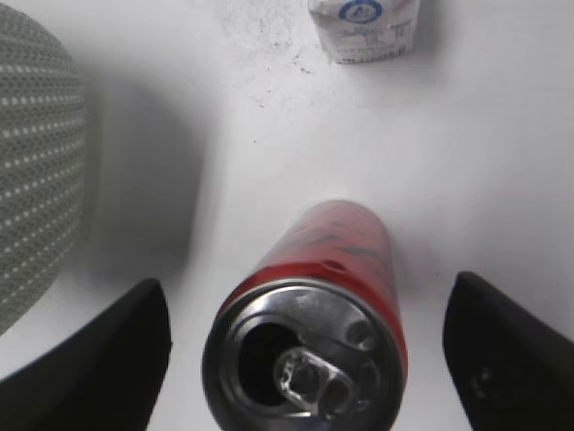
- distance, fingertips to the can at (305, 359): 11 mm
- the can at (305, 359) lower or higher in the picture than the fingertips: lower
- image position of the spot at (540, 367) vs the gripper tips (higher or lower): lower
